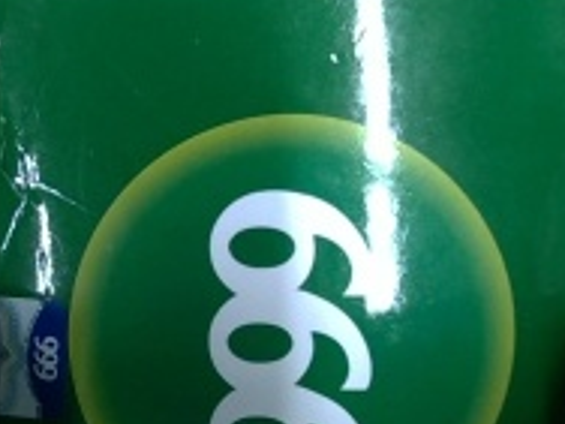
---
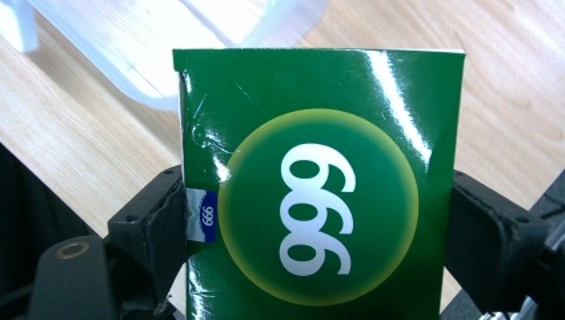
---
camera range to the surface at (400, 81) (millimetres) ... 73
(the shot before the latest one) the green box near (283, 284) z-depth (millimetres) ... 75
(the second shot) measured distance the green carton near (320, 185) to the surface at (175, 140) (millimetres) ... 210
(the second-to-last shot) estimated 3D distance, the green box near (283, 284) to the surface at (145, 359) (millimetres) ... 19
